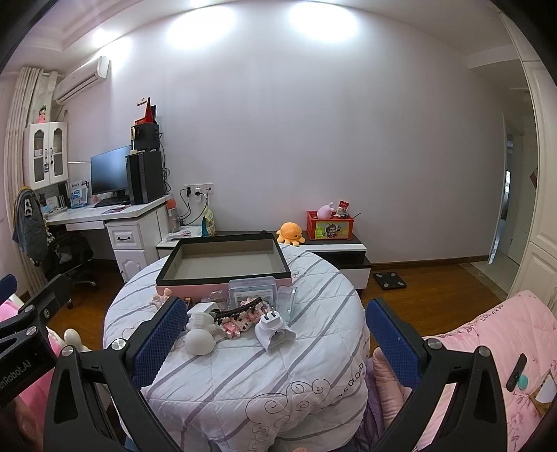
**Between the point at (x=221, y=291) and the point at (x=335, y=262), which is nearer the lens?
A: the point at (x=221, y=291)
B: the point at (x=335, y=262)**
A

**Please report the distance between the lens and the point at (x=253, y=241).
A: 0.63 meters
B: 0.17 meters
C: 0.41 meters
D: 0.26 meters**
A

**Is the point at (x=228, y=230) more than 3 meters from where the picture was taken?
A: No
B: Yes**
A

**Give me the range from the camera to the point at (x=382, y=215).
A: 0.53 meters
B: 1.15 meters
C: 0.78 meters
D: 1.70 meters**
D

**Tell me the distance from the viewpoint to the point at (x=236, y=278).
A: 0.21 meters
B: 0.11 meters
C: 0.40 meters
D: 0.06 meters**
C

